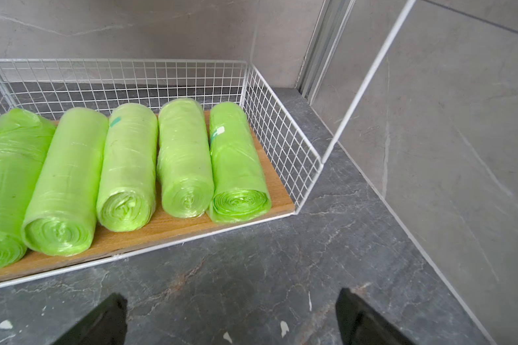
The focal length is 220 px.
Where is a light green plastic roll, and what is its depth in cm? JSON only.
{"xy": [58, 224], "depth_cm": 16.1}
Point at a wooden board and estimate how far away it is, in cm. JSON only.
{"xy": [166, 228], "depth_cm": 21.2}
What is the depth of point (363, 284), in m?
0.21
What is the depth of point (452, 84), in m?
0.27
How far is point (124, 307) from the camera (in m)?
0.09
